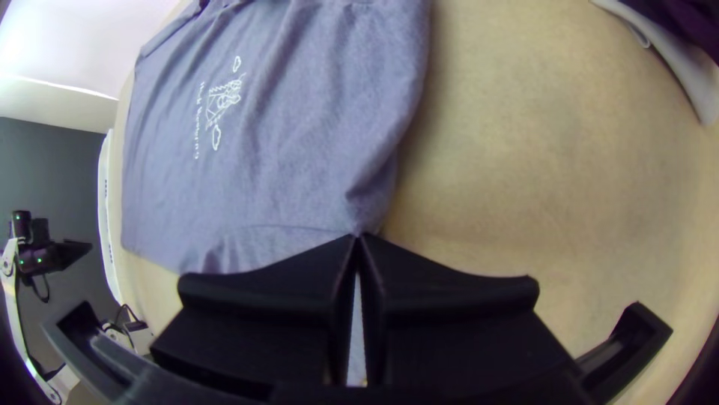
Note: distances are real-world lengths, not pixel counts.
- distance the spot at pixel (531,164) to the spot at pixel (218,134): 225 millimetres.
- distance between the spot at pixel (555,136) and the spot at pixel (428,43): 80 millimetres.
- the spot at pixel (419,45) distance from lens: 118 millimetres.
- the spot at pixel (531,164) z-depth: 100 millimetres.
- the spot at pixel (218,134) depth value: 196 millimetres.
